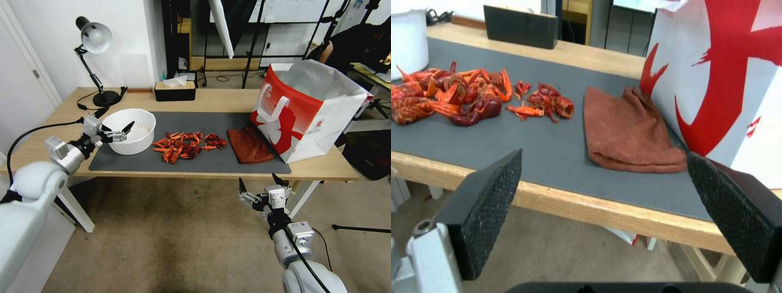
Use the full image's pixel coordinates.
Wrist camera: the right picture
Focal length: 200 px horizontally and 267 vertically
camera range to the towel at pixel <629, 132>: 31 centimeters
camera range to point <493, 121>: 33 centimeters
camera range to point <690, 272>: 107 centimeters
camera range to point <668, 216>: 24 centimeters
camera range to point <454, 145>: 27 centimeters
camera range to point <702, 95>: 30 centimeters
